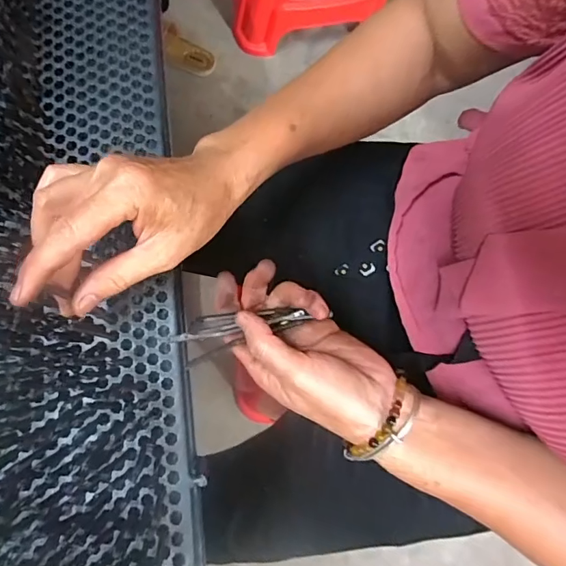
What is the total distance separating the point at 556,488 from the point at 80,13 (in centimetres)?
47.6

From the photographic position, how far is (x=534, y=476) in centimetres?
31.2

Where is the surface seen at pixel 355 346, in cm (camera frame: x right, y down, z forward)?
(4.5, 4.1, 32.3)

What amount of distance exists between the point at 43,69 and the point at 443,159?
1.153 feet

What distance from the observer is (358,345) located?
32.3cm

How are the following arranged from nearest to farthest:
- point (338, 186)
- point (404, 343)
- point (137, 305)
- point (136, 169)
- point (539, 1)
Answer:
point (136, 169) < point (539, 1) < point (137, 305) < point (404, 343) < point (338, 186)

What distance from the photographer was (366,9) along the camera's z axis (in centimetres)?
104.6

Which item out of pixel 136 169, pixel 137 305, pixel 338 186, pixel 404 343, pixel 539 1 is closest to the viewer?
pixel 136 169

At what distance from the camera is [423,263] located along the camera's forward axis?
0.404m

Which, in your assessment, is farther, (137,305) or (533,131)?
(137,305)

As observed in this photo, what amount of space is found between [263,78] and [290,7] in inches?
7.04

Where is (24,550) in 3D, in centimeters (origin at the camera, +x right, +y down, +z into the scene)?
(-15.7, 15.8, 25.8)

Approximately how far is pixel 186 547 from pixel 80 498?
0.074m

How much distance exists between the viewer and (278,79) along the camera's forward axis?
1.137 meters

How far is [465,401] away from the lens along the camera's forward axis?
405mm

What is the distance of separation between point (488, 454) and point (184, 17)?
115.7 cm

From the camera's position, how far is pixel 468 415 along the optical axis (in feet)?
1.057

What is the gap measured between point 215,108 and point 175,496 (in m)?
1.029

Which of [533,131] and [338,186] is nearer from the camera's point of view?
[533,131]

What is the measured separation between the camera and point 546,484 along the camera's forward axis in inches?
12.29

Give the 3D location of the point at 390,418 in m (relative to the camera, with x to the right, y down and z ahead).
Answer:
(0.059, 0.078, 0.287)

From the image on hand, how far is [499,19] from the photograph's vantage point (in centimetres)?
27.3
